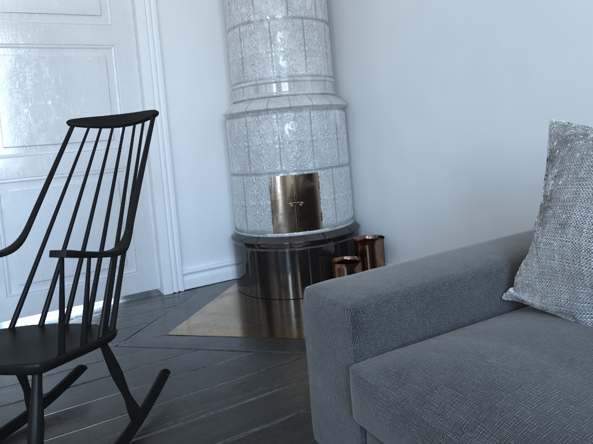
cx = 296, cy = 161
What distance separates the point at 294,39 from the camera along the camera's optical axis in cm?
275

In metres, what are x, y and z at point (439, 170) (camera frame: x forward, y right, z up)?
(2.43, 0.68, -0.04)

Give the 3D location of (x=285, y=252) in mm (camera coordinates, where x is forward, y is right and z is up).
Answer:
(2708, -57, -484)

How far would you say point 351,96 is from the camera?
3.00 metres

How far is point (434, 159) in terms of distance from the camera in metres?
2.45

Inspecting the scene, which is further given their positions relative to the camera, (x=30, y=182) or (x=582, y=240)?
(x=30, y=182)

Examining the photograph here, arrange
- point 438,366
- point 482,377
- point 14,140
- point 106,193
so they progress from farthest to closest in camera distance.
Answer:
point 106,193 > point 14,140 > point 438,366 > point 482,377

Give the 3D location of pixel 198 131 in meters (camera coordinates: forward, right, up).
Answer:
(3.15, -0.60, 0.18)

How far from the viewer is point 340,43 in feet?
9.99

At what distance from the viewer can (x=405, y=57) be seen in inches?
101

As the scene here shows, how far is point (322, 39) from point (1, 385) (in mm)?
2208

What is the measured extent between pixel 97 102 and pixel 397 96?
5.53 feet

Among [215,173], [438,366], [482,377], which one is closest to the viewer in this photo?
[482,377]

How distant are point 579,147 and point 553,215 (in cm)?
18

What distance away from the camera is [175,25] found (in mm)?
3085

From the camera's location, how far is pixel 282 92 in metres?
2.74

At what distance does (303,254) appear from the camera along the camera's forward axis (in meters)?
2.71

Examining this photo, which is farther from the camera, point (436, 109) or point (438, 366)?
point (436, 109)

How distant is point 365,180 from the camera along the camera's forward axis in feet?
9.72

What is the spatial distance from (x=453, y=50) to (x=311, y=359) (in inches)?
61.7

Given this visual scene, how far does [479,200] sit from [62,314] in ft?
5.61

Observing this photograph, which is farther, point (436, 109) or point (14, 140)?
point (14, 140)

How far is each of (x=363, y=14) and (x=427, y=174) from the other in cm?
97
